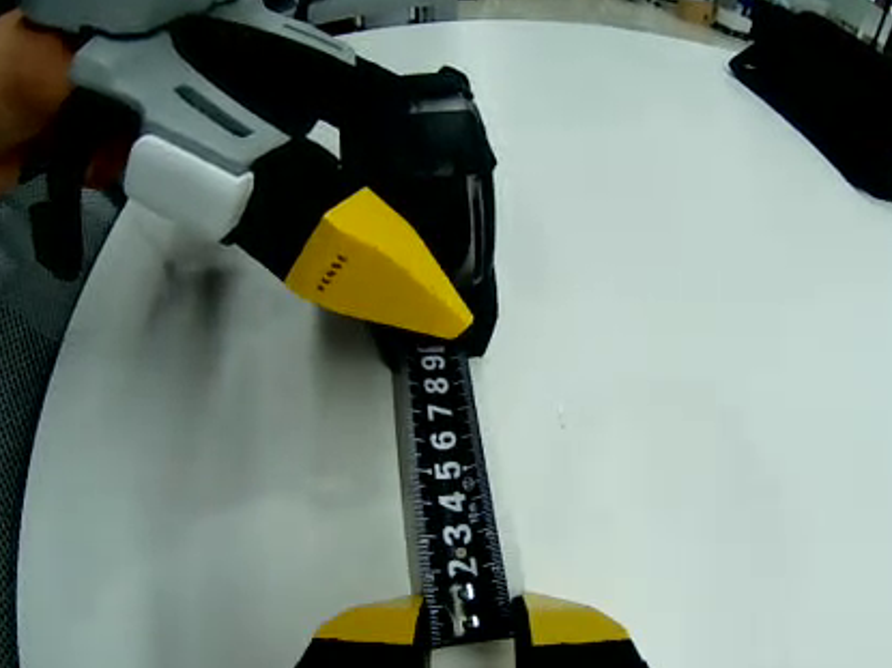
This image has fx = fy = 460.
the black tape measure est. width	2 cm
